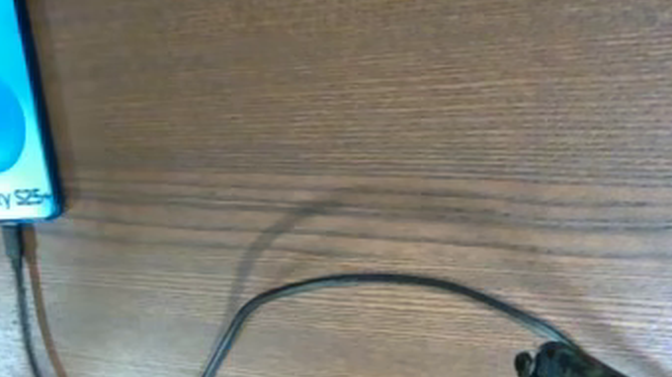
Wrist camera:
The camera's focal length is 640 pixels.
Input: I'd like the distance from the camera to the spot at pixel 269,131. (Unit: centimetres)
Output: 28.7 centimetres.
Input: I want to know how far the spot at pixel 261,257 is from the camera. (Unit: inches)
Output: 12.0 inches.
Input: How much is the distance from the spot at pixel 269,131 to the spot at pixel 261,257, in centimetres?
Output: 6.1 centimetres.
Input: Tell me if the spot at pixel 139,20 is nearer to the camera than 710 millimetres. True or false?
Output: True.
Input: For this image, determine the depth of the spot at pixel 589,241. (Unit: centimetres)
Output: 26.8 centimetres.
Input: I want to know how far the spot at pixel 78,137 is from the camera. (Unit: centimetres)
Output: 31.2 centimetres.
